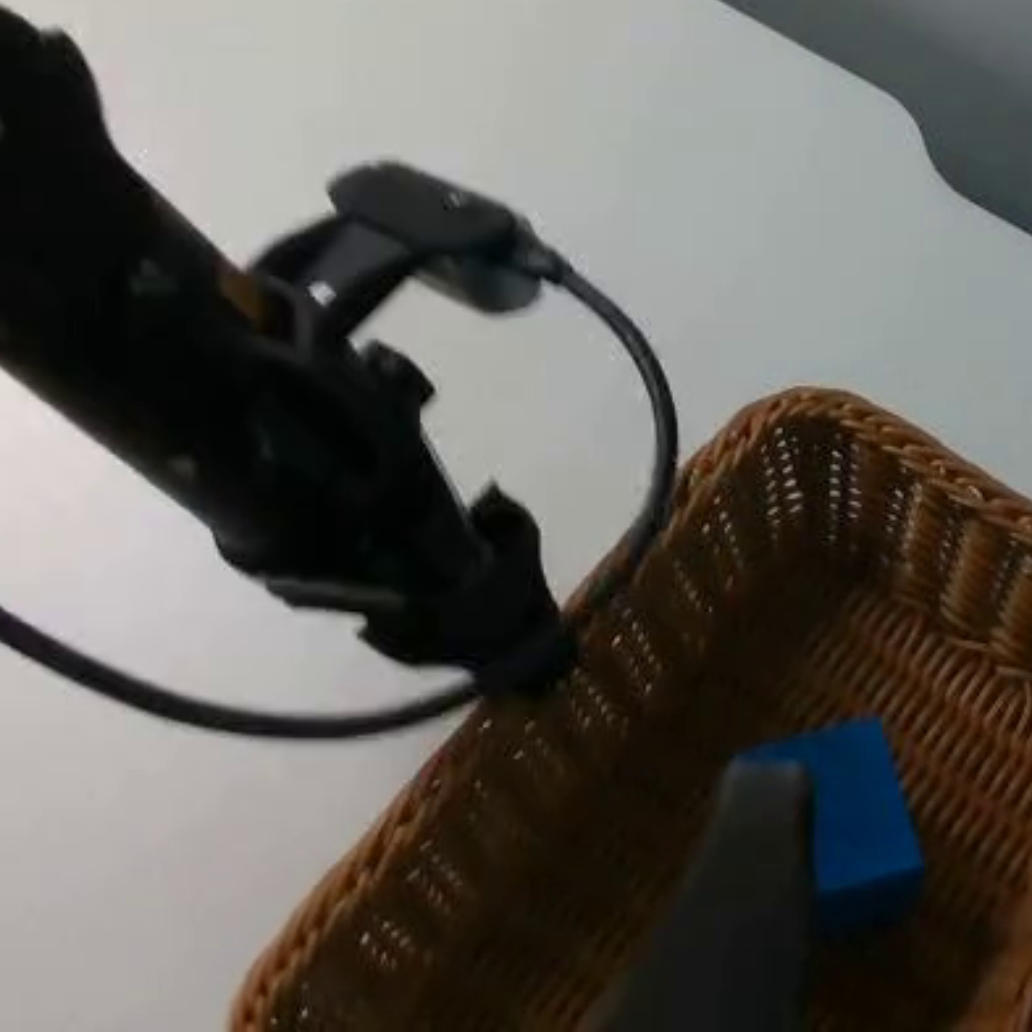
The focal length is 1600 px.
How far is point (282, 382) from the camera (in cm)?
37.9
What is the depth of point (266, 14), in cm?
73.1
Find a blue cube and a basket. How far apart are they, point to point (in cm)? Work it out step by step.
Blue cube: at (870, 862), depth ≈ 47.0 cm
Basket: at (841, 571), depth ≈ 57.8 cm
Gap across the image ≈ 7.7 cm
Depth gap = 57.8 - 47.0 = 10.8 cm
Distance = sqrt(gap across the image^2 + depth gap^2) = sqrt(7.7^2 + 10.8^2) = 13.3 cm
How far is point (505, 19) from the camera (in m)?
0.73
